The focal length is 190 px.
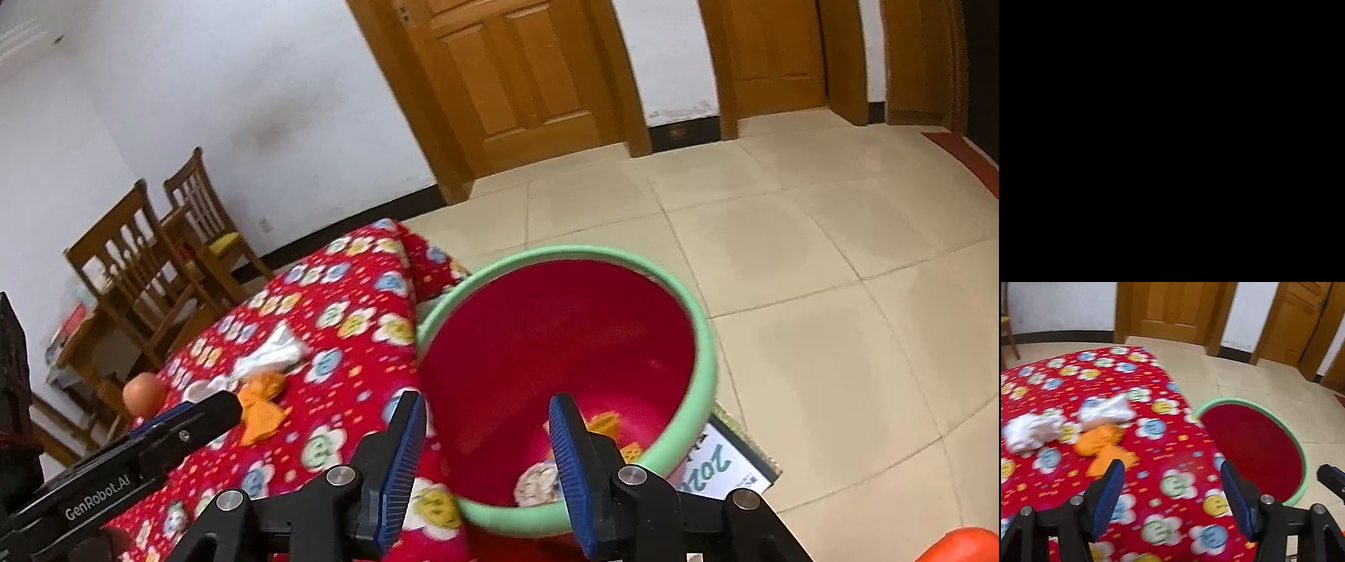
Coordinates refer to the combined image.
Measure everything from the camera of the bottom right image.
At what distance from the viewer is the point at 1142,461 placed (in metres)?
0.218

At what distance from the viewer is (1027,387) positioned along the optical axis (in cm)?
27.0

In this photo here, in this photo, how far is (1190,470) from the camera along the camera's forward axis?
0.219 meters

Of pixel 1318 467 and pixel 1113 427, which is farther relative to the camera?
pixel 1318 467

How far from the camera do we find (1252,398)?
132.7 cm

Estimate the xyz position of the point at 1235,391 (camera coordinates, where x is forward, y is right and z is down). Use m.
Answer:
(1.349, 0.473, -0.223)

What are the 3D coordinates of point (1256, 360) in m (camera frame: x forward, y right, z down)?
(1.704, 0.854, -0.619)

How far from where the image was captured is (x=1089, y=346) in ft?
4.902

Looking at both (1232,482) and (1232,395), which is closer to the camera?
(1232,482)

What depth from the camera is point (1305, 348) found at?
1.793 metres

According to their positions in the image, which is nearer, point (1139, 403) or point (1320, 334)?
point (1139, 403)

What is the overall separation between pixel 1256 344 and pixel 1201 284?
77.5cm

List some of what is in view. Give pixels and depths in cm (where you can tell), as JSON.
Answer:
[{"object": "red smiley-print tablecloth", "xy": [1060, 487], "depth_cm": 17.5}, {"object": "green-rimmed red bin", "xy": [1300, 454], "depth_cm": 29.9}, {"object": "white crumpled tissue", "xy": [1030, 432], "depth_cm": 17.1}, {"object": "orange wrapper", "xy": [1100, 445], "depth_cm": 20.2}, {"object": "clear plastic wrapper", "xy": [1108, 409]}]

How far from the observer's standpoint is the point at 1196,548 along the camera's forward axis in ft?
0.509

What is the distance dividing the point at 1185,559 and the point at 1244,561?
6.3cm

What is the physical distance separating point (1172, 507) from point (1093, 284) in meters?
1.699

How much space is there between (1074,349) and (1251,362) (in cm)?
171.4

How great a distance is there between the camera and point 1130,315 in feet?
5.087
